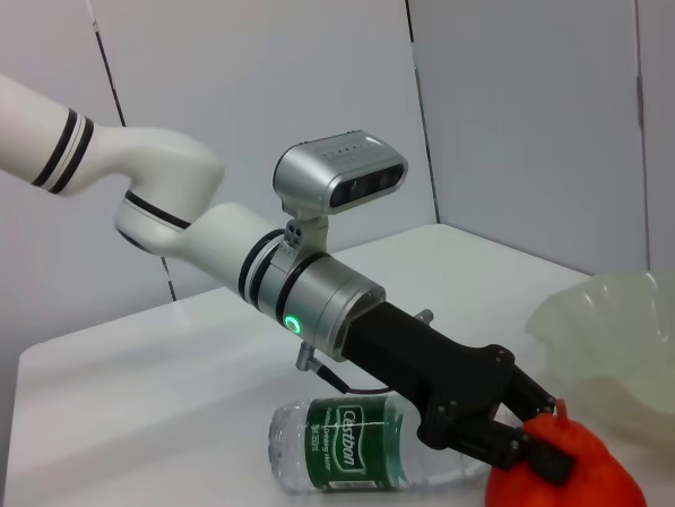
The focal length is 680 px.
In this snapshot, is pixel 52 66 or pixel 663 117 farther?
pixel 52 66

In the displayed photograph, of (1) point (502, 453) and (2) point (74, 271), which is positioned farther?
(2) point (74, 271)

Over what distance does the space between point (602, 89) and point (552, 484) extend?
42.7 centimetres

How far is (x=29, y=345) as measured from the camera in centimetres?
86.9

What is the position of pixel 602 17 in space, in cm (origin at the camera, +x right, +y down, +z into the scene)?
(24.0, -21.4, 62.7)

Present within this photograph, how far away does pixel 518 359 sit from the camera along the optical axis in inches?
23.94

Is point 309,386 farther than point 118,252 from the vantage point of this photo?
No

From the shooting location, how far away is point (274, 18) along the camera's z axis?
87.3 centimetres

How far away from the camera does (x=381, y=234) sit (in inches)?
39.48

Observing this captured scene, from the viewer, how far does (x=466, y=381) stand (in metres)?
0.390

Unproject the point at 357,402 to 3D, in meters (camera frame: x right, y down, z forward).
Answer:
(0.014, 0.104, 0.479)

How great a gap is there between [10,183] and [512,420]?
65.4 cm

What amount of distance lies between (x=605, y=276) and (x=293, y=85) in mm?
488

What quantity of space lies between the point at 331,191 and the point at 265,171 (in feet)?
1.761

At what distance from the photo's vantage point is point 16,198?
830 mm

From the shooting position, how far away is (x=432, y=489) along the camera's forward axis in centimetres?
46.6

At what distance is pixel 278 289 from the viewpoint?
0.448 meters
